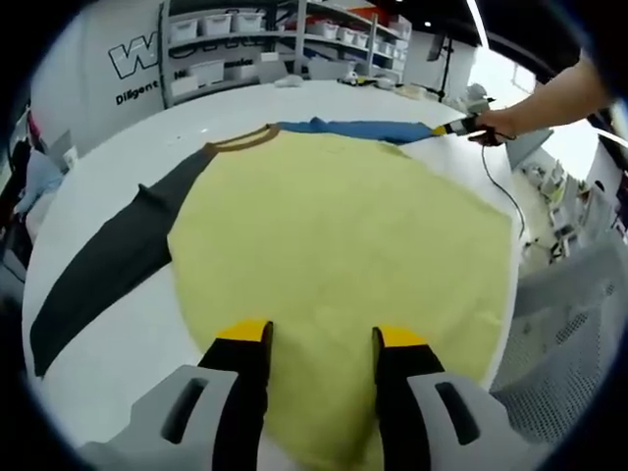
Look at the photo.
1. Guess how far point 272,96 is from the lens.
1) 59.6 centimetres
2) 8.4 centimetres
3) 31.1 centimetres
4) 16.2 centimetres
1)
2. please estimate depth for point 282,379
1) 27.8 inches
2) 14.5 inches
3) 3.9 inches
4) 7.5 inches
3)
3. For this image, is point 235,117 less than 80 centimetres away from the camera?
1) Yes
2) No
1)
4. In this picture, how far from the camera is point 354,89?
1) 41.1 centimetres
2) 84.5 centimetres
2)
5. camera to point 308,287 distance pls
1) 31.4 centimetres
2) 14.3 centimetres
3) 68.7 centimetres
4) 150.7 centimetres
2)
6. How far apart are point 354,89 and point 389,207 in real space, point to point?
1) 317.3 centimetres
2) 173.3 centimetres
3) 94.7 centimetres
3)
